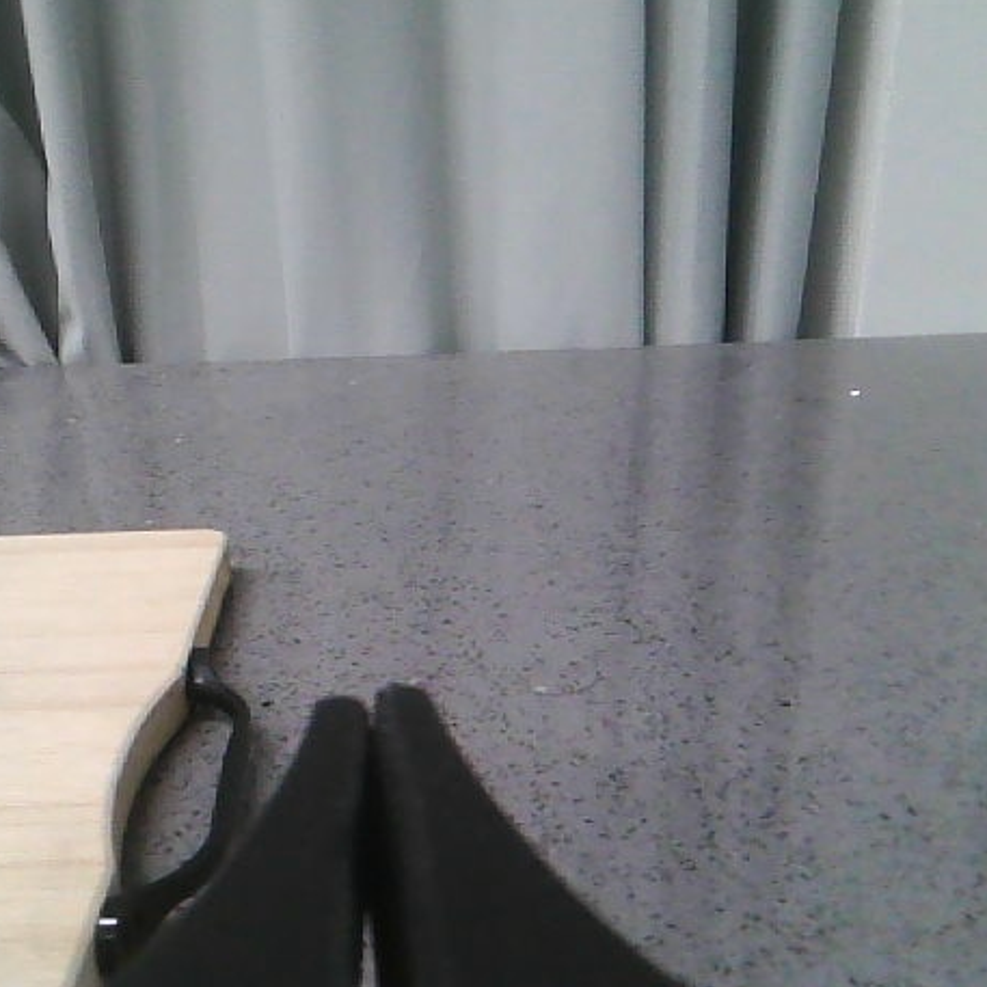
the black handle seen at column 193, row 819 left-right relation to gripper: Left
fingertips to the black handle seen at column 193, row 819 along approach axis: 120 millimetres
